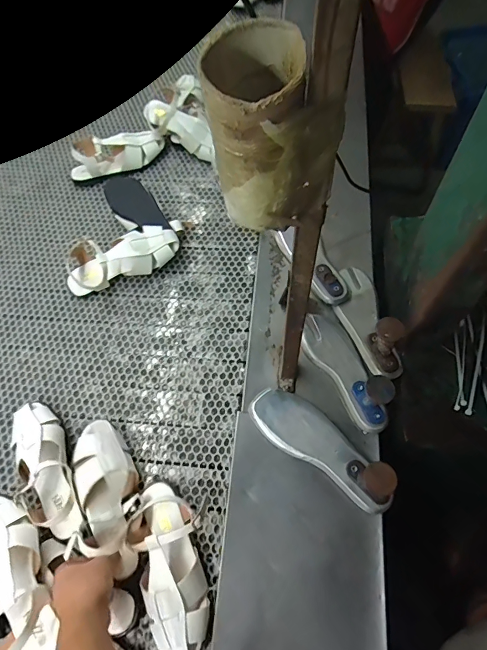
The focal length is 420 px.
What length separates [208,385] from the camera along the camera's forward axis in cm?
79.2

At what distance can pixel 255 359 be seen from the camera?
0.790 metres

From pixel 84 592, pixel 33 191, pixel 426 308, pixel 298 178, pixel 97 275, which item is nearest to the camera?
pixel 298 178

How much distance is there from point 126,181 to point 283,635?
2.929 ft

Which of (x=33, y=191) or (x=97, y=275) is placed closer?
(x=97, y=275)

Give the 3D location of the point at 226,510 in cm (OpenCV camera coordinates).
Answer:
(-2.8, 30.2, 67.6)

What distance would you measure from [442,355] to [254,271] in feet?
1.320

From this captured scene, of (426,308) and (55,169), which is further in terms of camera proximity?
(55,169)

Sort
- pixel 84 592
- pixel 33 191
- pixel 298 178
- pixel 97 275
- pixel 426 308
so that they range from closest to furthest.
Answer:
pixel 298 178, pixel 84 592, pixel 426 308, pixel 97 275, pixel 33 191

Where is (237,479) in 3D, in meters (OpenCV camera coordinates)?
(-0.010, 0.256, 0.688)

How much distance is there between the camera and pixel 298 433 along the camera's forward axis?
704mm

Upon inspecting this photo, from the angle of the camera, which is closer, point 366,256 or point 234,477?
point 234,477

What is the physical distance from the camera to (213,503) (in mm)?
693

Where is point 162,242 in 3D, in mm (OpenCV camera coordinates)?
(-169, -171, 867)

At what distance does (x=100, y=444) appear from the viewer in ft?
2.233

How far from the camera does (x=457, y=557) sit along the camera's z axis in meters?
1.256

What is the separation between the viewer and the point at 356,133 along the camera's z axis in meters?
1.080

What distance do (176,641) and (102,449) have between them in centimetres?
28.8

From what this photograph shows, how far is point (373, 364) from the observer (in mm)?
749

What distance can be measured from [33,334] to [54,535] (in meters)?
0.404

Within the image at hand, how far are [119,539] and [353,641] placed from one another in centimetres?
36.5

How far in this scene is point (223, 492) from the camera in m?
0.696

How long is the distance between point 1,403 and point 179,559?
18.13 inches
